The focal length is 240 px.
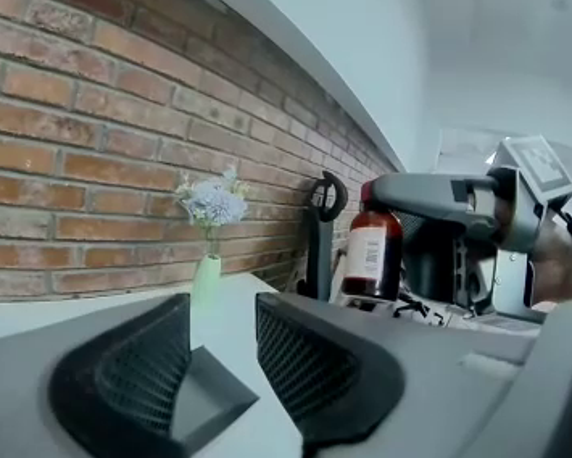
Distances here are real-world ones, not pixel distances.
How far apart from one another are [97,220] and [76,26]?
13.96 inches

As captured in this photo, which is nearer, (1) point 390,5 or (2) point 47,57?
(2) point 47,57

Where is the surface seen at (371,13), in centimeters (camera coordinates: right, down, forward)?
(38.2, -78.8, 72.1)

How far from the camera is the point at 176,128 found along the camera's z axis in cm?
43.9

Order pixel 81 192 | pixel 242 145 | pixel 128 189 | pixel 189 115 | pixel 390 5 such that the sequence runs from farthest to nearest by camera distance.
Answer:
pixel 390 5, pixel 242 145, pixel 189 115, pixel 128 189, pixel 81 192

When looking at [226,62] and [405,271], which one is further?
[226,62]

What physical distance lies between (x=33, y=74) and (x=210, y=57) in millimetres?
365

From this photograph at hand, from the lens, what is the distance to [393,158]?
167.6cm

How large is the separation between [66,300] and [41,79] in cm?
42.4

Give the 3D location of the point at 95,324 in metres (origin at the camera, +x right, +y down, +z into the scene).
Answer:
(-0.065, 0.038, 0.070)

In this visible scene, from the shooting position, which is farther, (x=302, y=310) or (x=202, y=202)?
(x=202, y=202)

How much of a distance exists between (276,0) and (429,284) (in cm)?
52.9

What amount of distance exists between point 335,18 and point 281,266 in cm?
90.7

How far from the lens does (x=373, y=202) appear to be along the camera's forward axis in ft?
0.702

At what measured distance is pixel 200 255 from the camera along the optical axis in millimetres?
633

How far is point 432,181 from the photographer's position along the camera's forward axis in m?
0.193

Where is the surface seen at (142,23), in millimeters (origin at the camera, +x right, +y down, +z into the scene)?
(-244, -371, 288)

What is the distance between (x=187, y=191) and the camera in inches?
18.22

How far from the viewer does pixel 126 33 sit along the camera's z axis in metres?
0.274

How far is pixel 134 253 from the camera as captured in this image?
46.5 cm

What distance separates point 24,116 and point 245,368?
579mm

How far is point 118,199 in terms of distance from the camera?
1.286ft

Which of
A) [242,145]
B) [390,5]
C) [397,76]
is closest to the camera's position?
[242,145]
